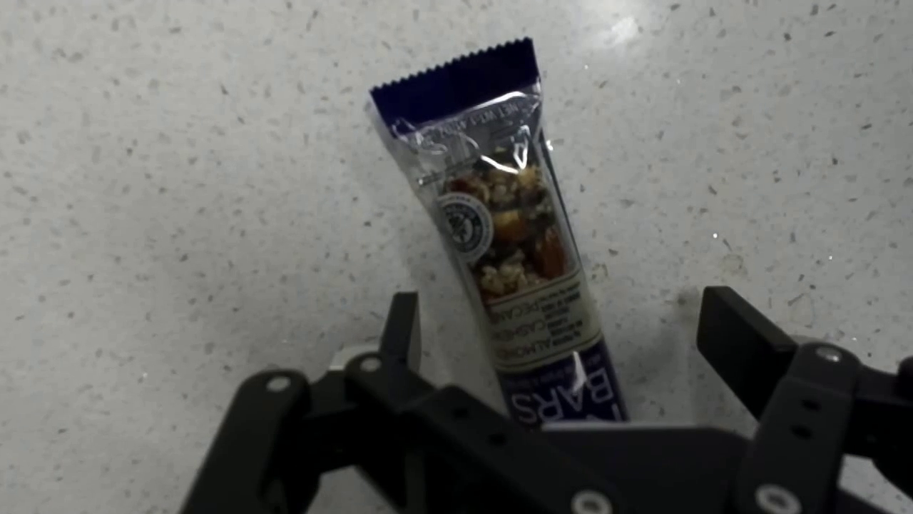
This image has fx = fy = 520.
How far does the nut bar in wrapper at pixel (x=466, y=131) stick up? 0.02 m
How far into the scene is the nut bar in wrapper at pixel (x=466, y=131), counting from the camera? 0.15 m
